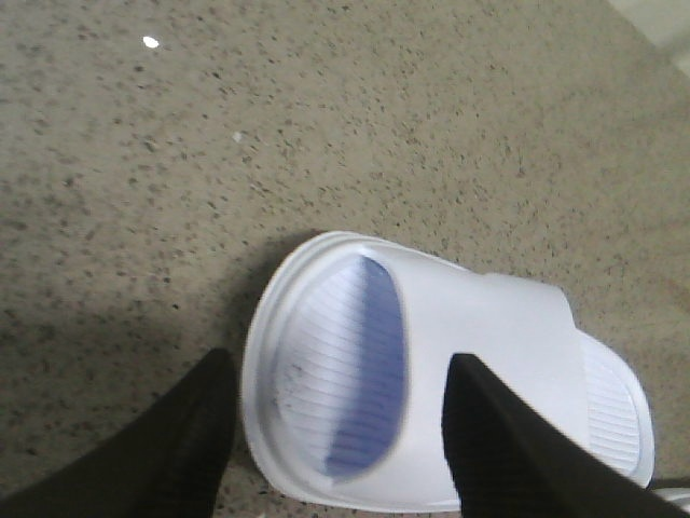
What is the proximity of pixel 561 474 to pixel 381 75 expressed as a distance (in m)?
0.225

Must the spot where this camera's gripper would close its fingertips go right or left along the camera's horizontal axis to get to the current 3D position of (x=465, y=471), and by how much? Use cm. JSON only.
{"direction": "right", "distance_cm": 2.3}

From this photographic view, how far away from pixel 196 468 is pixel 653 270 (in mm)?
400

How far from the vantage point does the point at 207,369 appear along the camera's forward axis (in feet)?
0.326

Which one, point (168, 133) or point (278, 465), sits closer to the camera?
point (278, 465)

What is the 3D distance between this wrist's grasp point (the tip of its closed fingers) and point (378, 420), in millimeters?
61

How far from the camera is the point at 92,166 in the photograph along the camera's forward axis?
0.562 ft

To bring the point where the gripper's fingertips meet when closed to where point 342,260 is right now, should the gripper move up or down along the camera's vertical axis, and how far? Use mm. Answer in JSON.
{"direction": "up", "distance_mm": 25}

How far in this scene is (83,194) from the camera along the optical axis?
167mm

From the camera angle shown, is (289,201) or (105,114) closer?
(105,114)

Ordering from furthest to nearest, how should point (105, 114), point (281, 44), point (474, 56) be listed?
1. point (474, 56)
2. point (281, 44)
3. point (105, 114)

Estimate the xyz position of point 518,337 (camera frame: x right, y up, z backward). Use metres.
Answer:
(0.062, -0.036, -0.193)

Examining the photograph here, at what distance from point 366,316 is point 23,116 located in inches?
5.02

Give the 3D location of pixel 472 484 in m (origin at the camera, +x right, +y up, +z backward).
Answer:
(0.023, -0.044, -0.096)

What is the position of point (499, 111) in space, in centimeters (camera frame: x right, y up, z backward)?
(9.3, 7.6, -32.3)

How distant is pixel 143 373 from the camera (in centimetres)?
16.5

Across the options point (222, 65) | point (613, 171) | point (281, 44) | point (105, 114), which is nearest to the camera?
point (105, 114)

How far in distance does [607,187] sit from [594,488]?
35.7cm

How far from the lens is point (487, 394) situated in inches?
3.70

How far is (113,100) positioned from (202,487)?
0.454ft

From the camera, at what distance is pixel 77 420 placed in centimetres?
15.1

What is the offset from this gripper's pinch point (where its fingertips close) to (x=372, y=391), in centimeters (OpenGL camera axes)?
(0.9, -1.8, -6.1)

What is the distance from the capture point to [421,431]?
0.166m

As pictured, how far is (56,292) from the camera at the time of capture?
0.513 ft

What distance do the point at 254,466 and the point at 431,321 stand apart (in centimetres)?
7.7

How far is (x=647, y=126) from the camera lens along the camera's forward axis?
45.3cm

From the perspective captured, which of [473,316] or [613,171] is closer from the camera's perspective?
[473,316]
